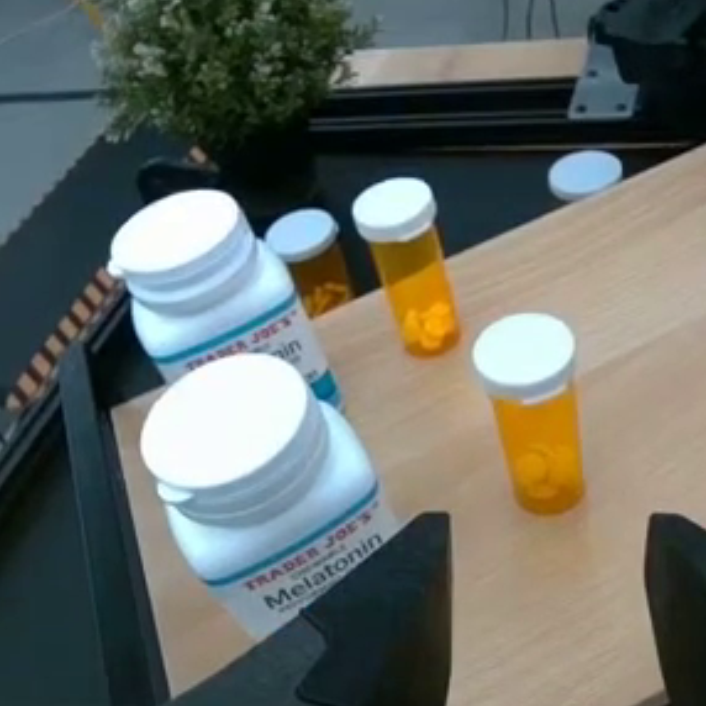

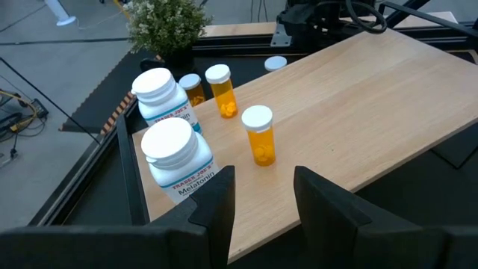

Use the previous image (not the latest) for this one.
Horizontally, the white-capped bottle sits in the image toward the left.
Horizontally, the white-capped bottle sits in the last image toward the left.
